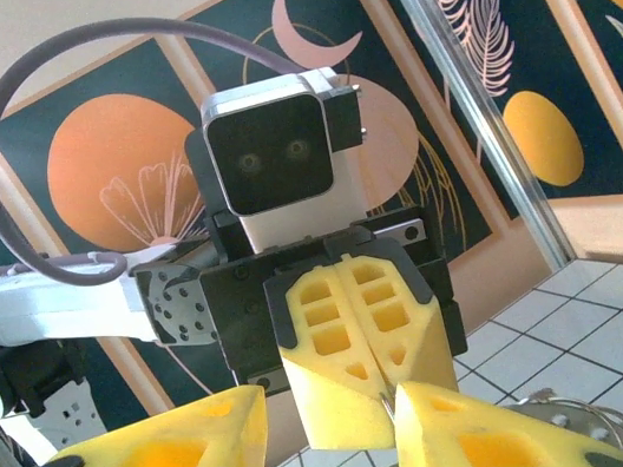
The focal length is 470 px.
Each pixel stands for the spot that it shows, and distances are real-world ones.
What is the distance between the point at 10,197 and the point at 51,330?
0.497 meters

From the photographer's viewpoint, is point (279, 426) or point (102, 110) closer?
point (102, 110)

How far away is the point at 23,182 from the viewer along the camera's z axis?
0.756 m

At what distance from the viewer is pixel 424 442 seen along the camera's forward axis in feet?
0.221

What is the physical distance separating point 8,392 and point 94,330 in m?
0.121

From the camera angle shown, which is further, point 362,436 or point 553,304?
point 553,304

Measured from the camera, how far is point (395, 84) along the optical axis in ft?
2.785

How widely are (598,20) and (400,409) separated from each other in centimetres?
65.5

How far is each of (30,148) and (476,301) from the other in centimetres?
82.3

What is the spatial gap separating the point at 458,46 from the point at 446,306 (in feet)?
2.488

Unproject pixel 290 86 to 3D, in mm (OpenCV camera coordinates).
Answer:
(-7, -51, 163)

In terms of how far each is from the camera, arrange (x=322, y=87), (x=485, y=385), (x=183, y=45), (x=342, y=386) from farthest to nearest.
(x=183, y=45), (x=485, y=385), (x=322, y=87), (x=342, y=386)

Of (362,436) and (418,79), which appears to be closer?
(362,436)

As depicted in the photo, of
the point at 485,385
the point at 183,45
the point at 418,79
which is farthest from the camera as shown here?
the point at 418,79

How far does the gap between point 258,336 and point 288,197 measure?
2.31 inches

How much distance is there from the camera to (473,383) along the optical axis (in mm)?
675

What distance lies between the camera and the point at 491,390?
633 mm

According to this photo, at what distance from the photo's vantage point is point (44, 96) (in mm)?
755

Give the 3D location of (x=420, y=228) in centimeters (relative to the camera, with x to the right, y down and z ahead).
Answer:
(4.7, -0.2, 20.2)

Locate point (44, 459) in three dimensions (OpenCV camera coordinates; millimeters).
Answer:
(-247, 208, 430)

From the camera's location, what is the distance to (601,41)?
0.575m

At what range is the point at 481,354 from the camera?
73.1 centimetres

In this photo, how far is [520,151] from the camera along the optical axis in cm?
84.8
